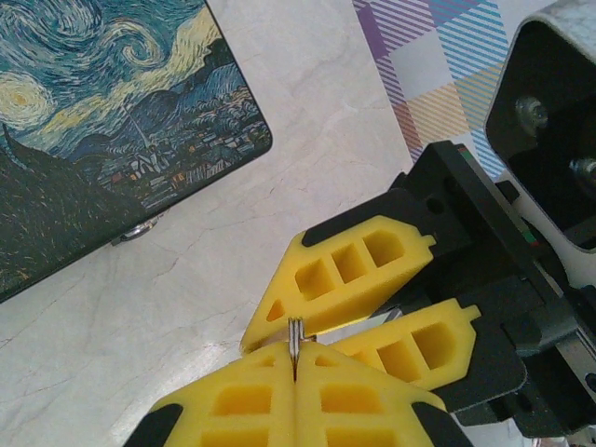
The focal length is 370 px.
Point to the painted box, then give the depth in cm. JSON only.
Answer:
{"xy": [103, 140], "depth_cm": 22.2}

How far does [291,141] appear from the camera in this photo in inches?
17.44

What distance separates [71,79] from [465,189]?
0.222m

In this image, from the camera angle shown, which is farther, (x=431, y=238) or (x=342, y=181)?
(x=342, y=181)

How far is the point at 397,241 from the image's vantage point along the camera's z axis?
111 millimetres

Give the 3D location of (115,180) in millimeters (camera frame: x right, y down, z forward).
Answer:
(-109, -27, 223)

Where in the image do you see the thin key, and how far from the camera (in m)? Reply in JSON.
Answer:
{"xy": [295, 336], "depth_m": 0.088}

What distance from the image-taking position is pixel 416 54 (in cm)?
61.4

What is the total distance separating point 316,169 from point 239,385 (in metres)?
0.411

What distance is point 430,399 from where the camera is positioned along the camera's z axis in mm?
63

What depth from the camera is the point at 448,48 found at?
0.580 m

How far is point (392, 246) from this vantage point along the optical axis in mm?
114

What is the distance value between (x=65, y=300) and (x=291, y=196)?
249 millimetres

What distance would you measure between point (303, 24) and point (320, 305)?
475mm

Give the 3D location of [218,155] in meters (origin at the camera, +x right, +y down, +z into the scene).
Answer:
(-0.056, -0.052, 0.273)

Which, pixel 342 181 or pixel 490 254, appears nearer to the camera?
pixel 490 254

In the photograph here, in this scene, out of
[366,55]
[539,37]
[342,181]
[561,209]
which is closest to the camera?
[539,37]

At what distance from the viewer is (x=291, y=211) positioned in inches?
16.92

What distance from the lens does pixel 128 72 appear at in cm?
23.6
